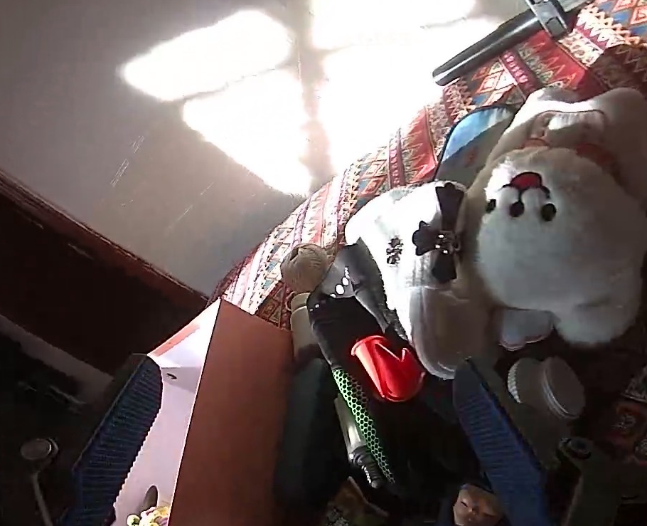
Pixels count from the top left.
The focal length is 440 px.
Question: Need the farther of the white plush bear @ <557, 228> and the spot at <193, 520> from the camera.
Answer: spot at <193, 520>

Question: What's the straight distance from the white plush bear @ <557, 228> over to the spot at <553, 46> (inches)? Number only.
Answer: 12.9

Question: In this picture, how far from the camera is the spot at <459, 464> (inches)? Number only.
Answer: 10.1

